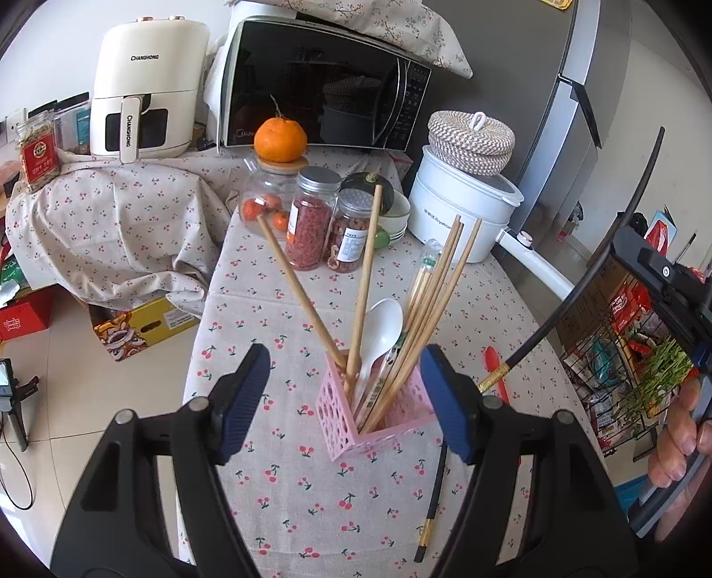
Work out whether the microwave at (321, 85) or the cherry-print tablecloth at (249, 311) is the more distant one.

microwave

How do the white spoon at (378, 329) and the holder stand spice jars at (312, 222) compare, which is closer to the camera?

white spoon

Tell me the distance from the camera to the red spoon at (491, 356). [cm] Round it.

35

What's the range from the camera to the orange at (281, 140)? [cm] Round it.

35

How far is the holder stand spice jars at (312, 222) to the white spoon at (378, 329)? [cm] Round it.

20

